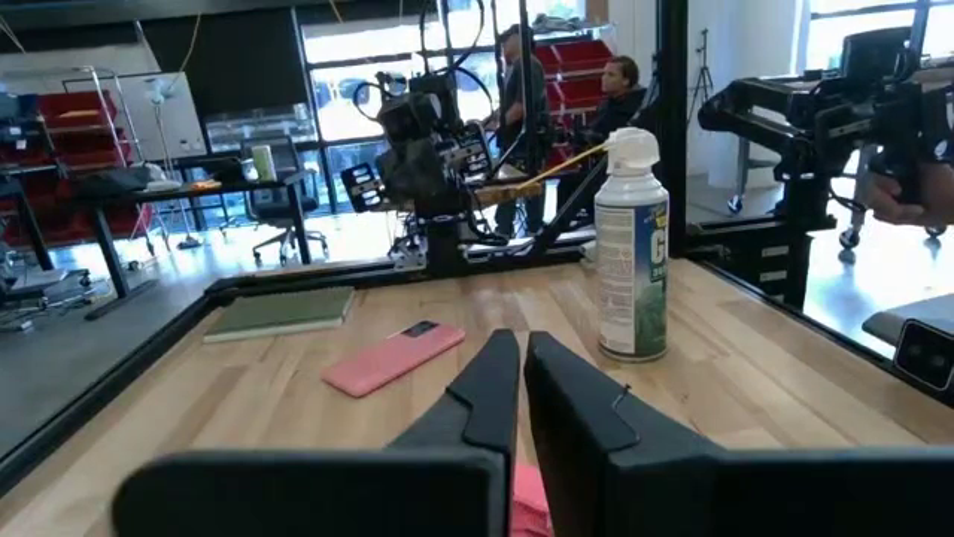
Depth-wise, of the microfiber cloth and the pink phone, the nearer is the microfiber cloth.
The depth of the wooden table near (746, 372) is 420 mm.
From the lens, the white spray can is about 430 mm away.
Tip to tip, the white spray can measures about 214 mm.
